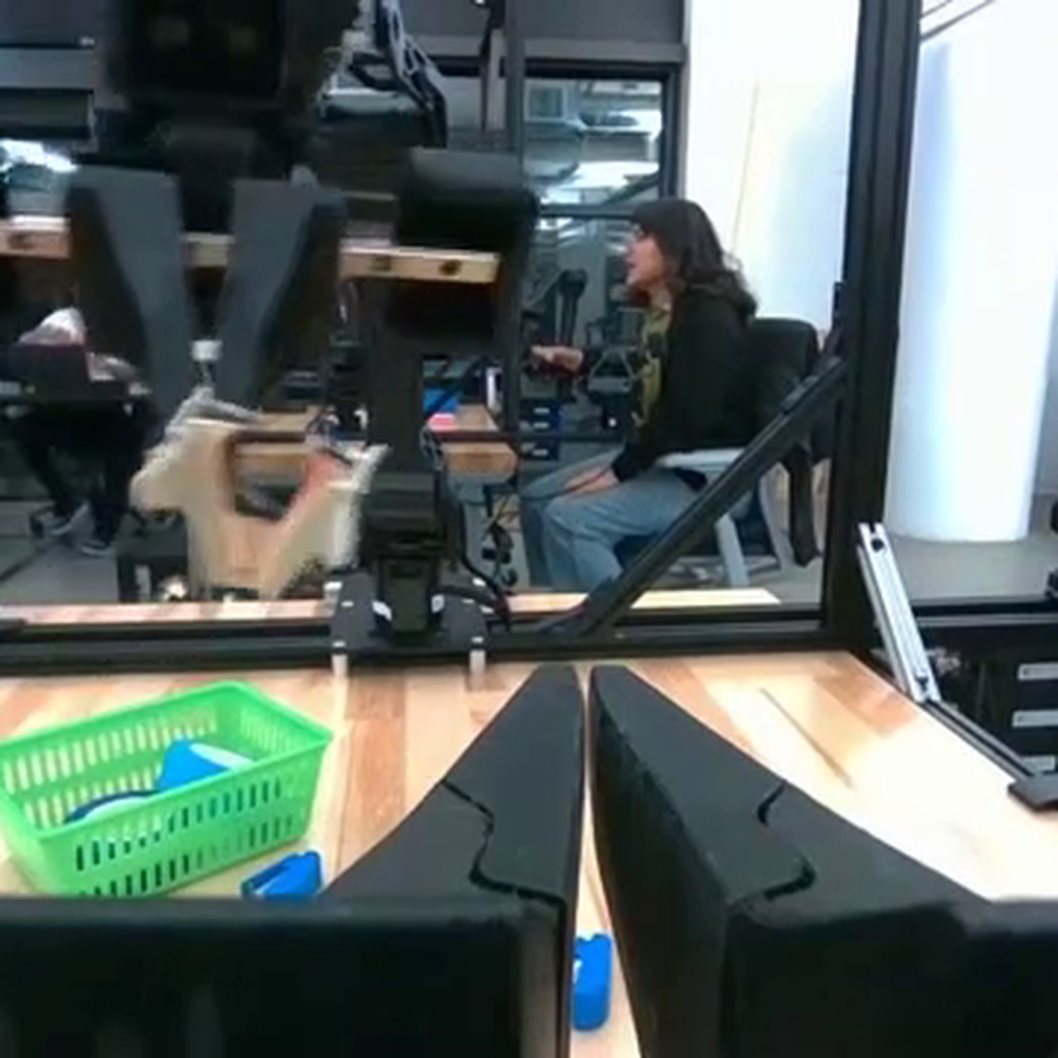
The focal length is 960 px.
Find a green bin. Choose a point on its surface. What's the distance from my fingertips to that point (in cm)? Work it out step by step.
Where the fingertips would meet: pixel (587, 704), depth ≈ 11.0 cm
Green bin: pixel (136, 850), depth ≈ 43.6 cm
Forward = object depth - fingertip depth = 43.6 - 11.0 = 32.6 cm
Right of the fingertips ≈ -17.7 cm
Down from the fingertips ≈ 12.5 cm
Straight-line distance = √(forward² + right² + down²) = √(32.6² + (-17.7)² + 12.5²) = 39.1 cm
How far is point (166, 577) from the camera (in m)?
2.543
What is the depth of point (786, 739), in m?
0.624
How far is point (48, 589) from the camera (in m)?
3.672
